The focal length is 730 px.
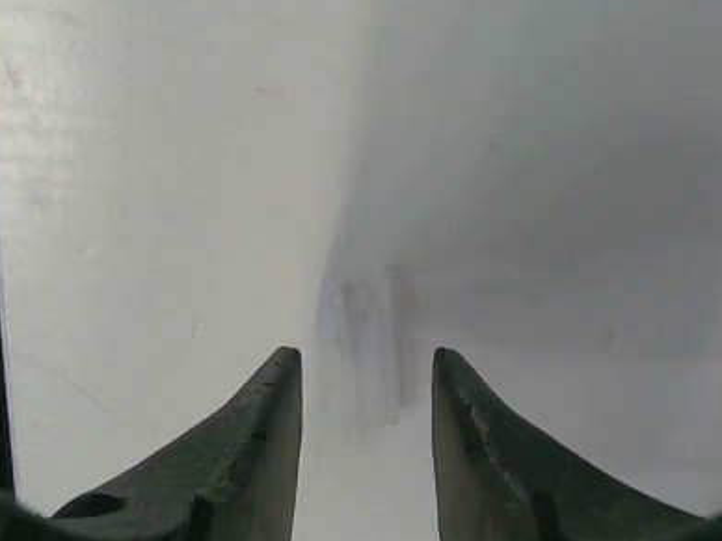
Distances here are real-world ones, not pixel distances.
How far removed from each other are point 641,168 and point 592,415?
7.0 cm

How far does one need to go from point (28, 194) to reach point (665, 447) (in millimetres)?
173

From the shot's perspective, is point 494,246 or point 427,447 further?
point 427,447

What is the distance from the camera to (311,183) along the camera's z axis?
15.2 cm

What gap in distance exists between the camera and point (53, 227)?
0.151 metres

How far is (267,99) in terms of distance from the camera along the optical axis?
0.142 meters

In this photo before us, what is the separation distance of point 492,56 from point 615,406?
10.1 centimetres

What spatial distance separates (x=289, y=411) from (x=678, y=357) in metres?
0.112

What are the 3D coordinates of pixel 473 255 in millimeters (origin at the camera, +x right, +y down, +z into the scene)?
(25, -3, 163)

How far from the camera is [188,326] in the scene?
0.166 m

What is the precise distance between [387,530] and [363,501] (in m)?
0.015

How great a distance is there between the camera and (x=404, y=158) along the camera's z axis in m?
0.150

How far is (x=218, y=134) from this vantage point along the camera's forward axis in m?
0.145

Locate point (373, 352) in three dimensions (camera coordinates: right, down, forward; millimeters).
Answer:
(3, 20, 174)

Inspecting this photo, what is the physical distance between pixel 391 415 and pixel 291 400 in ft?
0.210

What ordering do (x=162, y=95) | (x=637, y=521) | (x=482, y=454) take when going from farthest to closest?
(x=162, y=95) > (x=482, y=454) > (x=637, y=521)

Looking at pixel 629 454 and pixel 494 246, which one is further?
pixel 629 454

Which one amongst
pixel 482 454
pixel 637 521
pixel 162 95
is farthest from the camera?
pixel 162 95

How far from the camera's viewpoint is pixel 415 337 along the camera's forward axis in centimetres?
17.3

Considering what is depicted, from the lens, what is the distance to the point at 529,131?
0.492 ft

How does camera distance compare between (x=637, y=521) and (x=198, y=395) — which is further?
(x=198, y=395)

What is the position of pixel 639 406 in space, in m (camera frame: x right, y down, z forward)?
(0.074, 0.036, 0.191)

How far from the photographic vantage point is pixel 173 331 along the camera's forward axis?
6.54 inches
